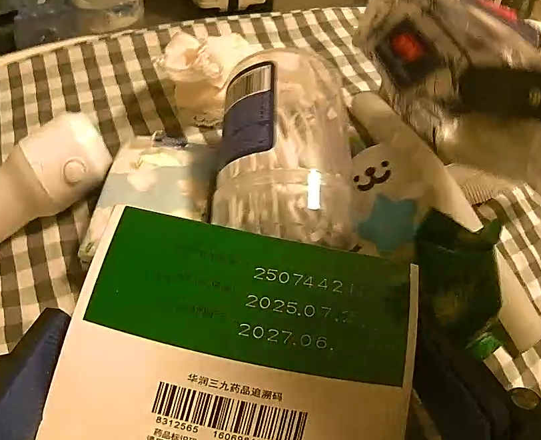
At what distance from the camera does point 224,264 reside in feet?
0.35

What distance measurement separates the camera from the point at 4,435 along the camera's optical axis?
0.06 metres

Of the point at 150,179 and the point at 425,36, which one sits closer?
the point at 425,36

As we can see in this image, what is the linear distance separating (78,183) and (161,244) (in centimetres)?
10.0

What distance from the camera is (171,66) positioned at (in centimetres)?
21.1

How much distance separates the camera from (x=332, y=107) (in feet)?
0.59

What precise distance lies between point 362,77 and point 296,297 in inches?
8.99

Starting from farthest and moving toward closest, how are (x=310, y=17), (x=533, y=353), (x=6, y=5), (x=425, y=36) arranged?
(x=6, y=5) > (x=310, y=17) > (x=533, y=353) > (x=425, y=36)

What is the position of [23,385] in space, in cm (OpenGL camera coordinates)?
(-5.4, -3.8, -7.4)

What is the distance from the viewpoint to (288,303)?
101 mm

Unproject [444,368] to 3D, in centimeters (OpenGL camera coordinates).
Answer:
(4.1, -3.5, -8.5)

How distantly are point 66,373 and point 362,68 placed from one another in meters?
0.28

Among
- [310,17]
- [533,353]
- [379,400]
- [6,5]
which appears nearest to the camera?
[379,400]

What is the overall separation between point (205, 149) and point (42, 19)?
1.31 metres

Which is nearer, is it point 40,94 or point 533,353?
point 533,353

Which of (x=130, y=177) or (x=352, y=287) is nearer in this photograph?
(x=352, y=287)

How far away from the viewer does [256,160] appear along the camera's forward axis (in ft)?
0.53

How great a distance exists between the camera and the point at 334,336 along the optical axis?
0.10 m

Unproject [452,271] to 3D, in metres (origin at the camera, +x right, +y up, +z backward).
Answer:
(0.073, -0.021, -0.153)

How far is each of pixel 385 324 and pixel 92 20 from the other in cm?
138.7

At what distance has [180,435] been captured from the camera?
8.2 centimetres

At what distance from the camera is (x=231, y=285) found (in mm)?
103

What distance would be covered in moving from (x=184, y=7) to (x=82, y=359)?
174.2cm
